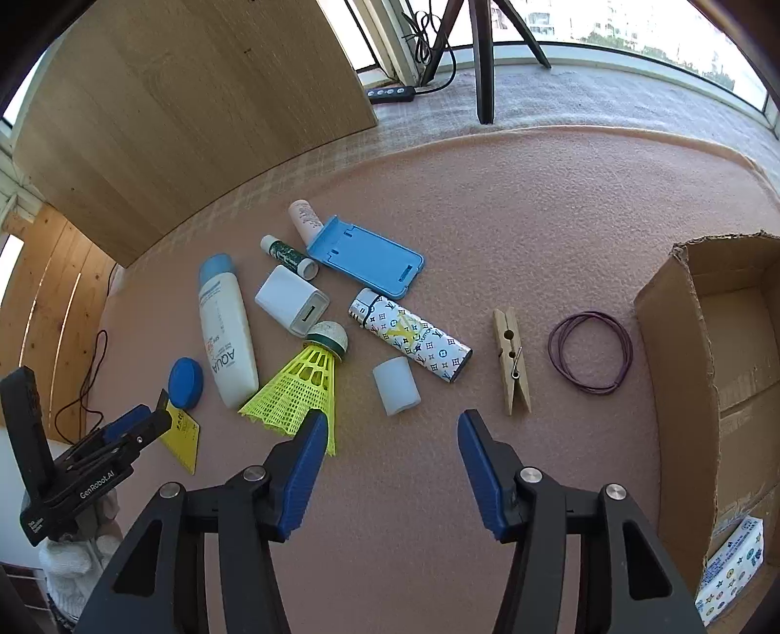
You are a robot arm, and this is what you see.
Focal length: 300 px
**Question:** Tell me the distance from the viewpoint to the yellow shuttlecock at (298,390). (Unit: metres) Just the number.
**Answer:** 0.150

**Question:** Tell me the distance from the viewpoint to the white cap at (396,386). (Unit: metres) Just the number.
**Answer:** 0.166

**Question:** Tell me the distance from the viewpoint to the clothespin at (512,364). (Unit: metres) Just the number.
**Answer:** 0.149

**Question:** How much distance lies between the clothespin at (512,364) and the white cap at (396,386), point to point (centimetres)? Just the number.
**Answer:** 6.4

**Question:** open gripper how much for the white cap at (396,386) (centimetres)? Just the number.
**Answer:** 2.1

